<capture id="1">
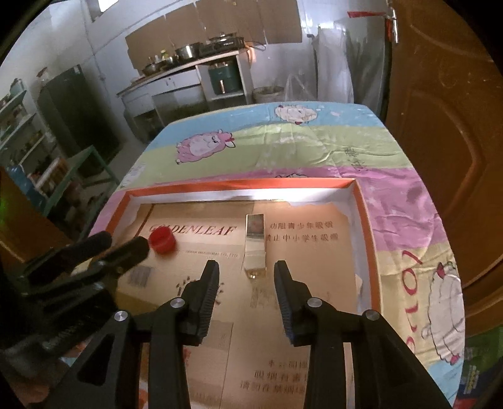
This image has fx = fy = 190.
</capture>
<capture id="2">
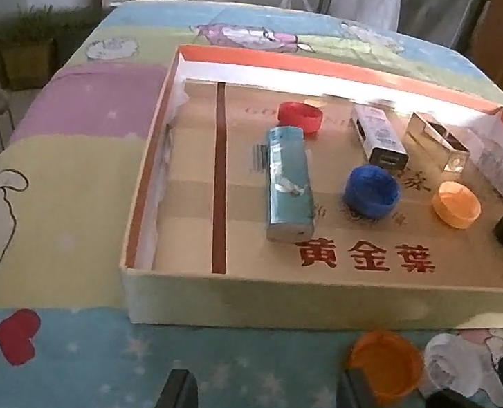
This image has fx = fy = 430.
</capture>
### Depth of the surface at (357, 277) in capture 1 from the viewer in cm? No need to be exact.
Approx. 14 cm.

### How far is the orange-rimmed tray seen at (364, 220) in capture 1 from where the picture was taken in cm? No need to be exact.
Approx. 15 cm.

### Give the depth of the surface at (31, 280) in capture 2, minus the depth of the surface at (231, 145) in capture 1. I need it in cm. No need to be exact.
-15 cm.

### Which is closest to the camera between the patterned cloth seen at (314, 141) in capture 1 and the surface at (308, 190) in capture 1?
The surface at (308, 190) in capture 1.

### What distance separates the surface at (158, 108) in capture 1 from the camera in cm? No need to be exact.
Approx. 145 cm.

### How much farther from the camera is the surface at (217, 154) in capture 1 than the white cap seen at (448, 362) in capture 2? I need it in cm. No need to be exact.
15 cm.

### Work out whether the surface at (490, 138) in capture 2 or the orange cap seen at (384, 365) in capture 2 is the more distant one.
The surface at (490, 138) in capture 2.

